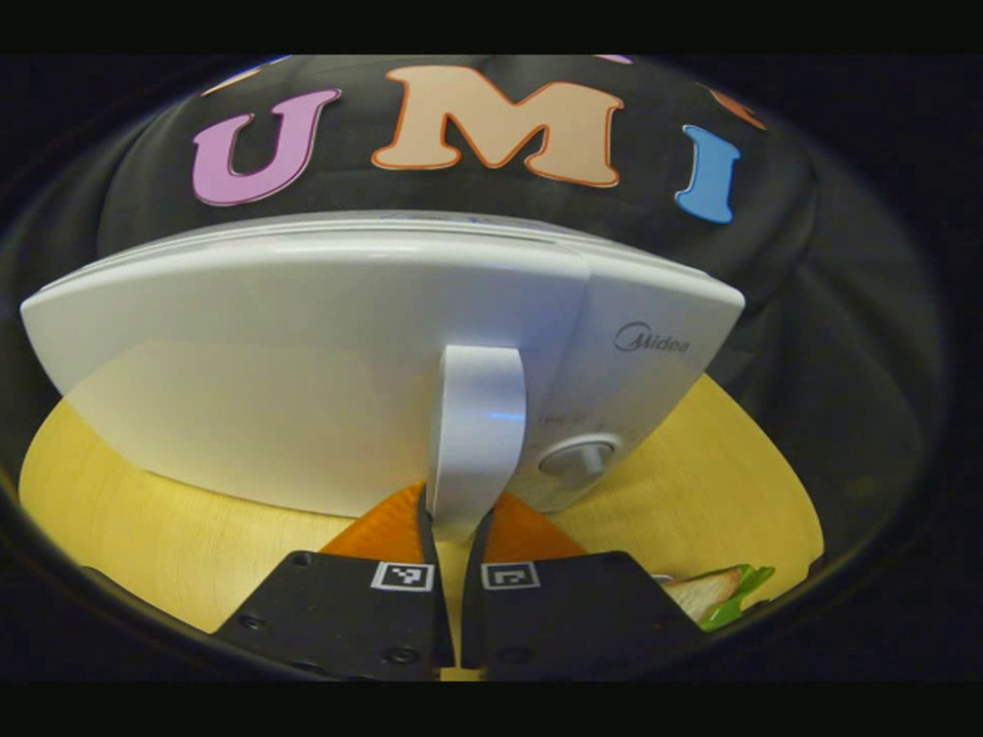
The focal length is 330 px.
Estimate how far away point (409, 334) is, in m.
0.10
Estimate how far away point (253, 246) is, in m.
0.08
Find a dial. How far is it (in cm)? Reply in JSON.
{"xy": [581, 458], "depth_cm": 14.3}
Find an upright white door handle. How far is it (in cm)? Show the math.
Pixel: (476, 420)
Edge pixels: (433, 438), (522, 448)
Size in pixels = sqrt((522 - 433)**2 + (448 - 438)**2) = 90 px
True size ~ 2.5 cm
Distance from the camera = focal length * true size / size in pixels = 330 * 2.5 / 90 = 9.2 cm
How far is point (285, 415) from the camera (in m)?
0.12
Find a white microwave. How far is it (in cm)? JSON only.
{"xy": [333, 338], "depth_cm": 9.8}
